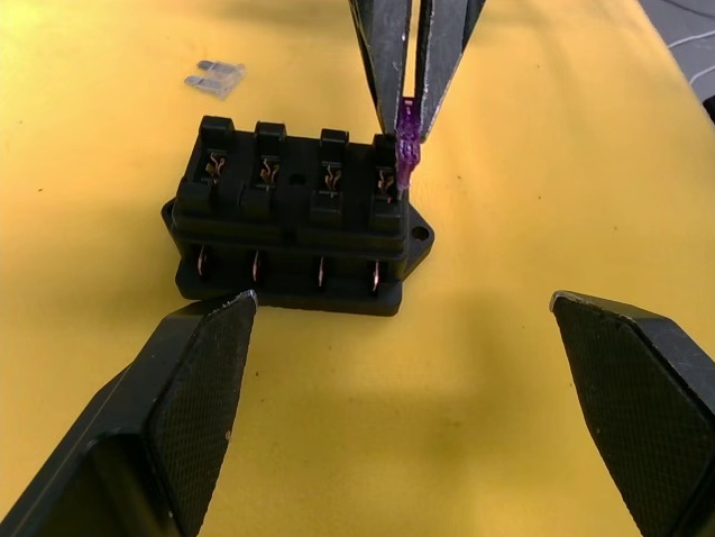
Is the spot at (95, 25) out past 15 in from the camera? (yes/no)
No.

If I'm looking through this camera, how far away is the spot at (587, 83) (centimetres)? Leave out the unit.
20.8

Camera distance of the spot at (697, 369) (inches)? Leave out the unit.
2.6

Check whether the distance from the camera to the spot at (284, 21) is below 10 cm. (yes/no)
No.

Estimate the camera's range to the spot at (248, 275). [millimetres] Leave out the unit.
124

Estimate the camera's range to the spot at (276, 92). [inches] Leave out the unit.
7.0

